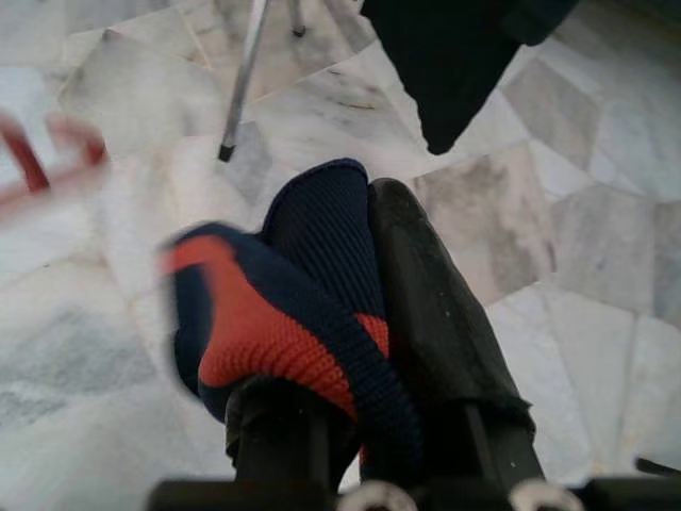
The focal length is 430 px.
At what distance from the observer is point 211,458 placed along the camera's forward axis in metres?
0.666

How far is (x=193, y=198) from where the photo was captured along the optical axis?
0.821 meters

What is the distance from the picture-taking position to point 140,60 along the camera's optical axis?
0.909m

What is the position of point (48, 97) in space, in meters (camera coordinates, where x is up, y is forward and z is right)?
(0.297, 0.837, -0.573)

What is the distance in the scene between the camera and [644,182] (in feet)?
3.609

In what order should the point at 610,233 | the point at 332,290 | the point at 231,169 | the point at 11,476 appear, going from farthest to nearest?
the point at 610,233 → the point at 231,169 → the point at 11,476 → the point at 332,290

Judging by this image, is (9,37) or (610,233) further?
(610,233)

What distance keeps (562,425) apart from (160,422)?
0.728 m

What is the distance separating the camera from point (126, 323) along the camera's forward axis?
28.03 inches

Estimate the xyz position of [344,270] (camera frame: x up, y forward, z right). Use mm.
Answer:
(-3, 63, 0)

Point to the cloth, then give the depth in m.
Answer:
[308,278], 0.063 m

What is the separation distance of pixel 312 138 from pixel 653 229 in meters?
0.857

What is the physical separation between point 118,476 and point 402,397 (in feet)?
2.387

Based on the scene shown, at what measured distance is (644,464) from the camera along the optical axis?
2.656 feet

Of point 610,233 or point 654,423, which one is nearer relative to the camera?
point 654,423

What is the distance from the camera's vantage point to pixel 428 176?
961mm

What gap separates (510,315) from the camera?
0.879 m

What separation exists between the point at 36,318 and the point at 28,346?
0.044 meters
